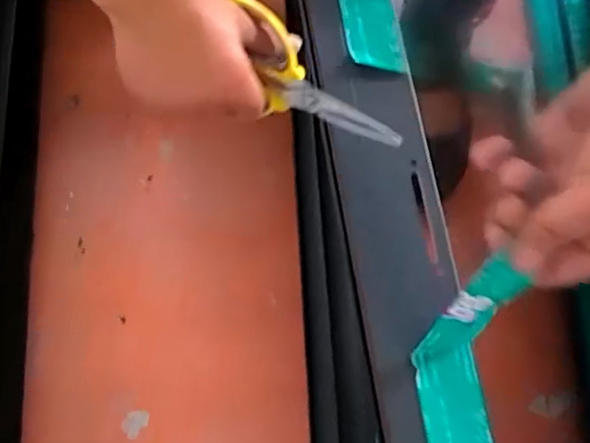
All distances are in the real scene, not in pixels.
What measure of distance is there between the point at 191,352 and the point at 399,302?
0.37 metres

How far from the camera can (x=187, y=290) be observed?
0.76 metres

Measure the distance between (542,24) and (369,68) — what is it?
424mm

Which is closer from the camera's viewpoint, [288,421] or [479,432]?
[479,432]

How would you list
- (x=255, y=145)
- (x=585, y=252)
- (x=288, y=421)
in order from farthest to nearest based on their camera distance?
(x=255, y=145), (x=288, y=421), (x=585, y=252)

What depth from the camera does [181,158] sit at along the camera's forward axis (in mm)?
798

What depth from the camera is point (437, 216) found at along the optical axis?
1.504 feet

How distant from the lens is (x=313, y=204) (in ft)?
2.18

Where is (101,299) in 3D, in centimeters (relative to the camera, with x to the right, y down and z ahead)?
(-24.5, 9.7, 74.7)

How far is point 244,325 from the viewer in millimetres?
748

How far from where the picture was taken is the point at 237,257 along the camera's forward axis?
77.1cm

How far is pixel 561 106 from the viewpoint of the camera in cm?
33.0

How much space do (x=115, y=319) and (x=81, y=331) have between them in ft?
0.14

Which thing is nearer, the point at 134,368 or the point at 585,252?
the point at 585,252

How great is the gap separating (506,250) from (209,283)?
19.69 inches

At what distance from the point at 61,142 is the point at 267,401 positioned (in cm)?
43.0

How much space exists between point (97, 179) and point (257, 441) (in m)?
0.38

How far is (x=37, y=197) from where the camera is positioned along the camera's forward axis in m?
0.77

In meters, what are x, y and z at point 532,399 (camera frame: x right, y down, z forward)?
(0.270, 0.204, 0.752)

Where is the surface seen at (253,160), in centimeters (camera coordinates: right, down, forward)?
(-5.8, -8.1, 79.4)

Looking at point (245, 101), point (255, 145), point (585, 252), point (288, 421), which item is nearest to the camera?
point (585, 252)

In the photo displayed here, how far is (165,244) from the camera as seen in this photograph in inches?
30.45

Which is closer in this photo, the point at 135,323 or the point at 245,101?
the point at 245,101
